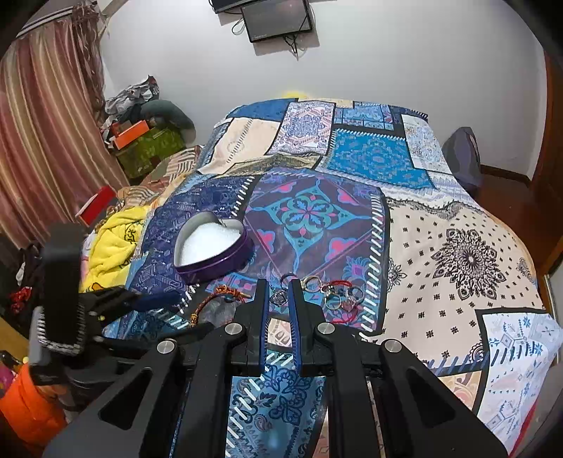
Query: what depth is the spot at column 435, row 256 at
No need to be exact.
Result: 20 cm.
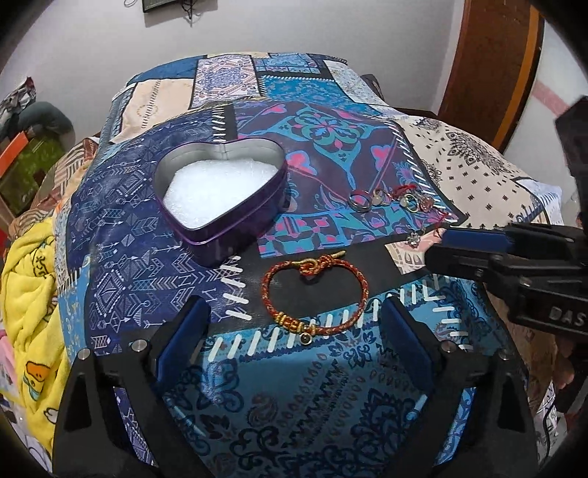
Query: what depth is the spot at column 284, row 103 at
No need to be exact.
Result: 25 cm.
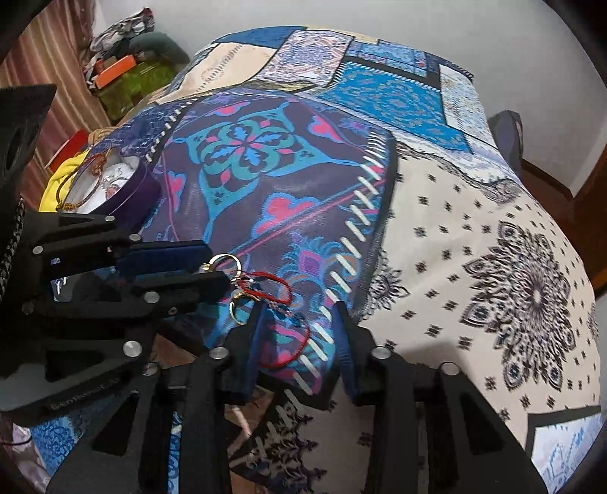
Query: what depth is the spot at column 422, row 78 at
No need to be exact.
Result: 35 cm.
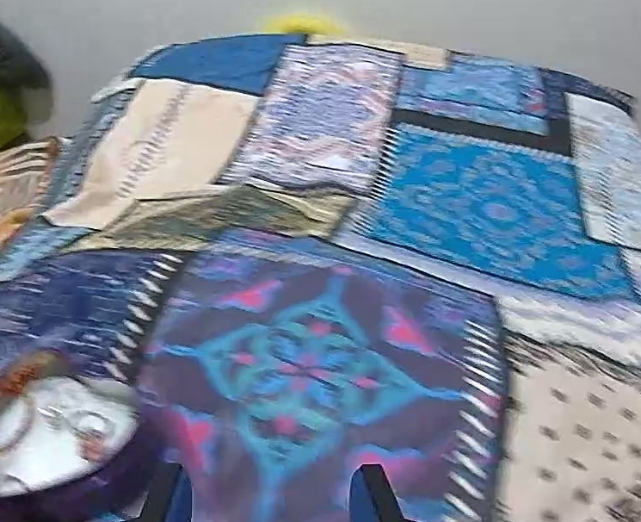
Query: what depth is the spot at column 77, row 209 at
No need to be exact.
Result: 52 cm.
